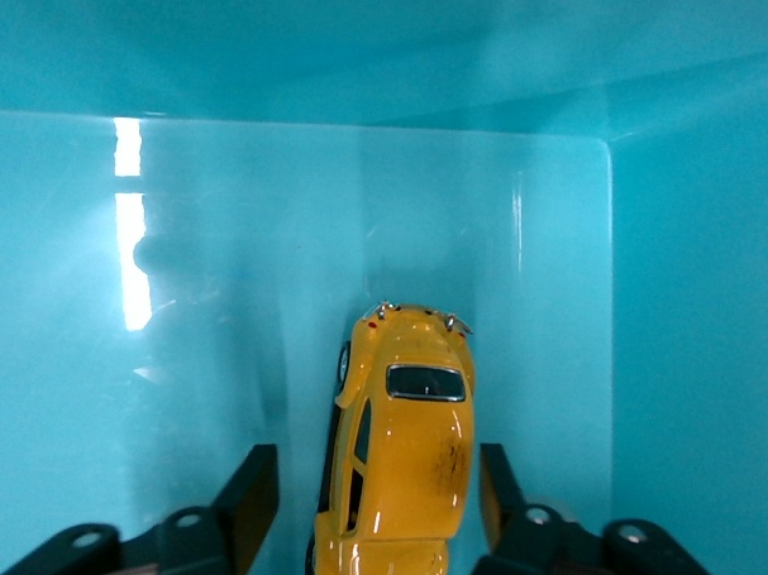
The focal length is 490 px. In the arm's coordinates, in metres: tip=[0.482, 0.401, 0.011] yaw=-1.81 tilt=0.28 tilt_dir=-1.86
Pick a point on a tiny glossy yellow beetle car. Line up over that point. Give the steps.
Tiny glossy yellow beetle car: at (402, 458)
Where the gripper would land: (377, 464)
Offset right in the image ≈ 0.002 m
Offset up in the image ≈ 0.013 m
Image right, in the arm's axes = (cos(yaw), sin(yaw)) = (cos(-1.81), sin(-1.81)) = (-0.237, -0.972)
Image up, in the arm's axes = (-sin(yaw), cos(yaw)) = (0.972, -0.237)
Move = offset right × image right + offset up × image up = 0.002 × (-0.237, -0.972) + 0.013 × (0.972, -0.237) = (0.012, -0.005) m
Target = tip + move = (0.482, 0.401) + (0.012, -0.005) = (0.494, 0.396) m
Distance to move = √(0.012² + (-0.005)²) = 0.013 m
Lined up already (within 0.02 m)? 0.013 < 0.02, so yes
